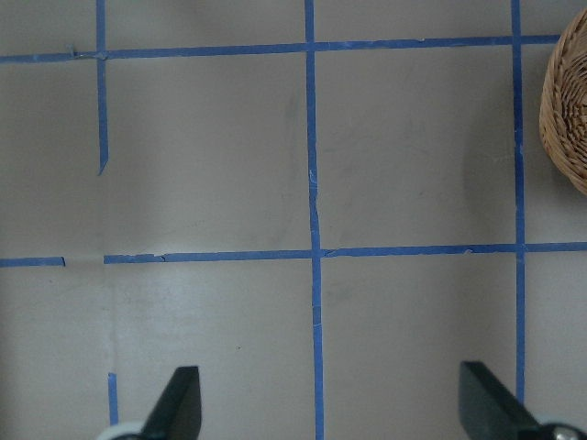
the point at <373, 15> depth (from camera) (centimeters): 48.3
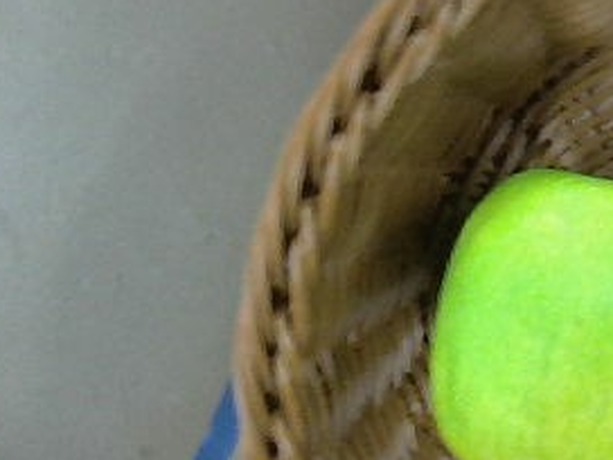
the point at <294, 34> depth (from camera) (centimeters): 28.6
